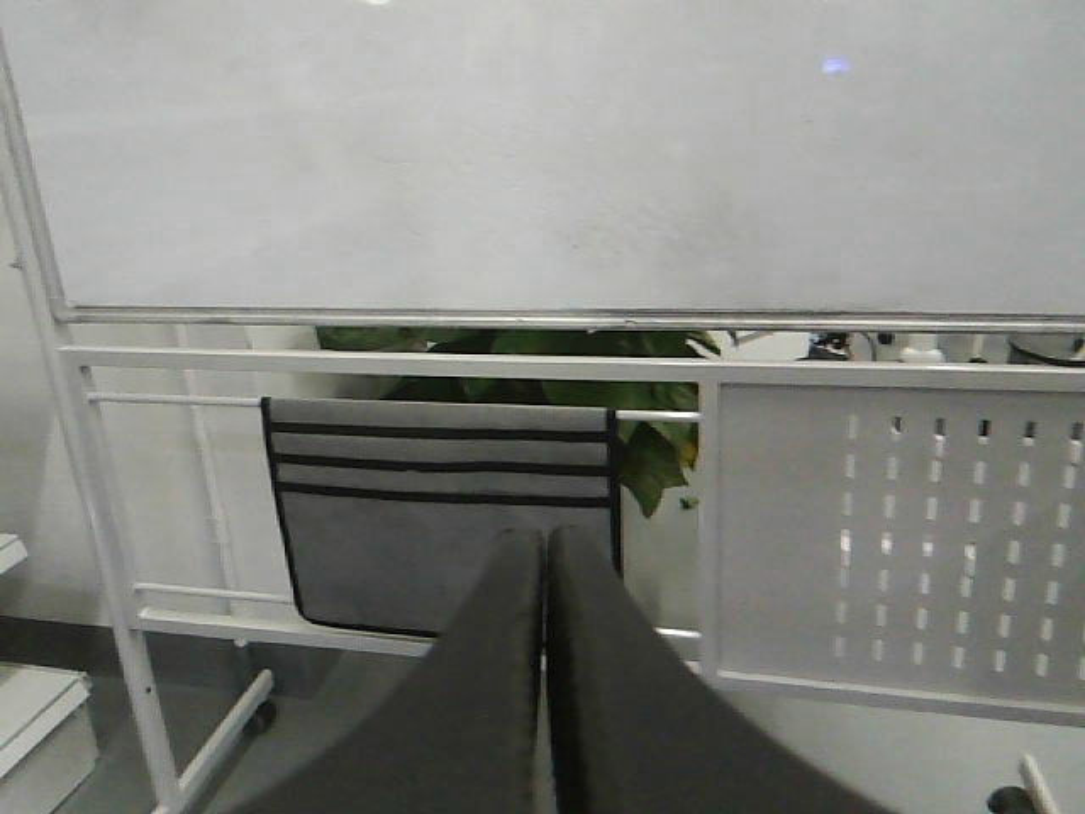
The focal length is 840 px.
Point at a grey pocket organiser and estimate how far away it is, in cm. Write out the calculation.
Location: (441, 507)
Edge pixels: (279, 517), (616, 521)
Apparent size = sqrt((616 - 279)^2 + (521 - 517)^2) = 337 px
True size: about 40.4 cm
Depth = focal length * true size / apparent size = 840 * 40.4 / 337 = 100.7 cm
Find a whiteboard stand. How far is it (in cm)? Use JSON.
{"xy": [509, 153], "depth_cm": 80.0}
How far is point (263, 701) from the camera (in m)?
1.554
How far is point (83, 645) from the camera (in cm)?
154.7
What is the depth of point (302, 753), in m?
1.466
